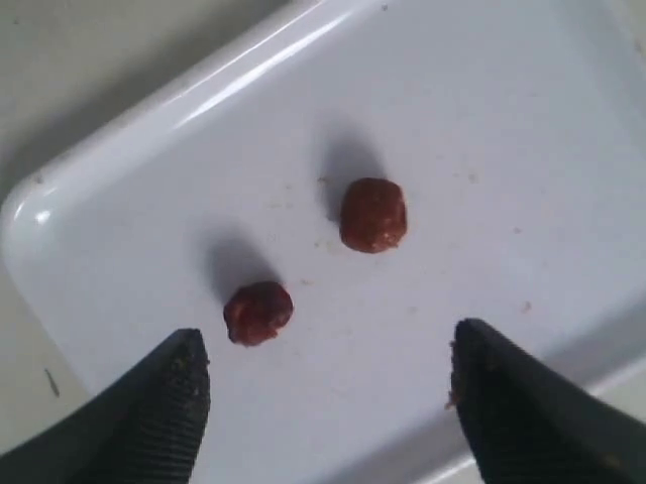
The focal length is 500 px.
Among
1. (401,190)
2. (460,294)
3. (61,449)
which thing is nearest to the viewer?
(61,449)

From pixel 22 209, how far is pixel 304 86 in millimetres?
120

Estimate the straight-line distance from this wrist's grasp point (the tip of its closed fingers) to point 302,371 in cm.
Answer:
9.9

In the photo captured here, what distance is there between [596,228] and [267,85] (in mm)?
146

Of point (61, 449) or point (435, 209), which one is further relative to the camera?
point (435, 209)

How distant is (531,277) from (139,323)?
165mm

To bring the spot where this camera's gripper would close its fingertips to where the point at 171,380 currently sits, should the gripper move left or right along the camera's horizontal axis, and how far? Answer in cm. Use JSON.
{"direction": "left", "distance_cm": 3.0}

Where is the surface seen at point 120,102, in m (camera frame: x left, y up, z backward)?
(0.081, 0.049, -0.202)

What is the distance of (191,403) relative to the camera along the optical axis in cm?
10.8

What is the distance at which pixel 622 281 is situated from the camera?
209mm

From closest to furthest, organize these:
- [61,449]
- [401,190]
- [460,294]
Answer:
[61,449] < [401,190] < [460,294]

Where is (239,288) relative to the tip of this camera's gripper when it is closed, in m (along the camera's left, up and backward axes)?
(0.035, 0.007, -0.082)

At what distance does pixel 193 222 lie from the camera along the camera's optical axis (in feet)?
0.671

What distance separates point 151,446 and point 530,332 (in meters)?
0.172

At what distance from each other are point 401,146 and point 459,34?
0.049 metres

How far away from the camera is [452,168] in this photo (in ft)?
0.665

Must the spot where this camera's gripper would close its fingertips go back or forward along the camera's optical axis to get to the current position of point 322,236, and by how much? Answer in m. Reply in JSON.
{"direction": "forward", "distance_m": 0.085}

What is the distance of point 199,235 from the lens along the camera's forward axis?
8.08 inches

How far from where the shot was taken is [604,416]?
7.5 cm

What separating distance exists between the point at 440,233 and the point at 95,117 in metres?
0.149

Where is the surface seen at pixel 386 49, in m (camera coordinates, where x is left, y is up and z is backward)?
(-0.026, 0.068, -0.197)

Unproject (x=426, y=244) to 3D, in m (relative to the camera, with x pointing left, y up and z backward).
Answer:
(-0.044, -0.009, -0.207)

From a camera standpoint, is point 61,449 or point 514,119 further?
point 514,119

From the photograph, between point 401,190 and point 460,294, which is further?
point 460,294

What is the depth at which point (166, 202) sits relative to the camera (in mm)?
204

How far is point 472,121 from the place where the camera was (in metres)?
0.200

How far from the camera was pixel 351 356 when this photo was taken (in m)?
0.214
